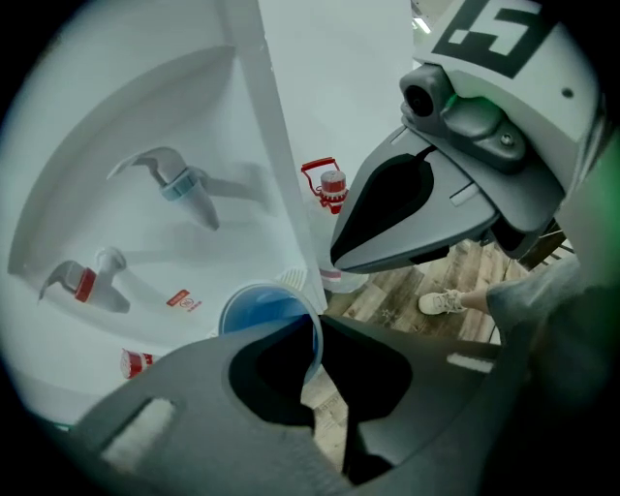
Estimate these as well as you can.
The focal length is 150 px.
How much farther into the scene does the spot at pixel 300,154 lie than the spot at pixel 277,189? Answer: The difference in camera distance, the spot at pixel 300,154 minus the spot at pixel 277,189, is 265 mm.
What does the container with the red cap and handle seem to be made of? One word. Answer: Plastic
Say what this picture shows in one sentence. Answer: A wrist-view shot of a gripper holding a cup beside a white water dispenser, with another gripper at the upper right.
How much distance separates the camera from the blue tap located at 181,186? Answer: The blue tap located at 181,186 lies at roughly 61 mm from the camera.
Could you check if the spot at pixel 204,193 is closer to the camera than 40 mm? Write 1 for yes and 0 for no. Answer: 0
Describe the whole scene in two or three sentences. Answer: A gripper with black finger pads is holding a cup with a blue interior next to a white water dispenser that has one blue-banded and one red-banded tap. A second gripper with a small camera and a black-and-white marker is at the upper right. Behind it are a clear container with a red cap and handle, and a person's leg in a light shoe on a wood-look floor.
